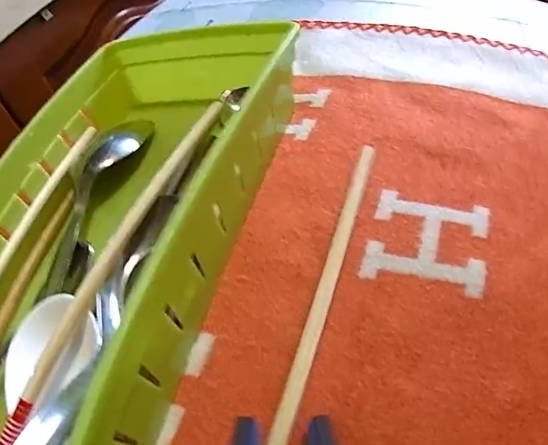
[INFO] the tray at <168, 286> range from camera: 12.0 cm.
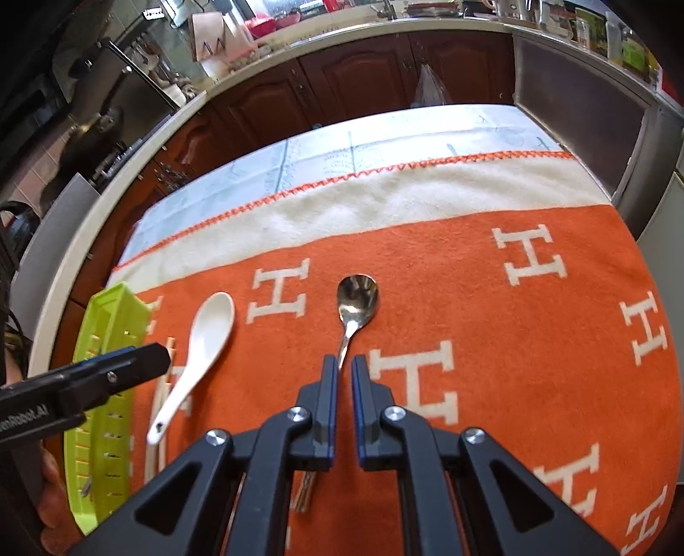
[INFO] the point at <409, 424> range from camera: 7.4 cm.
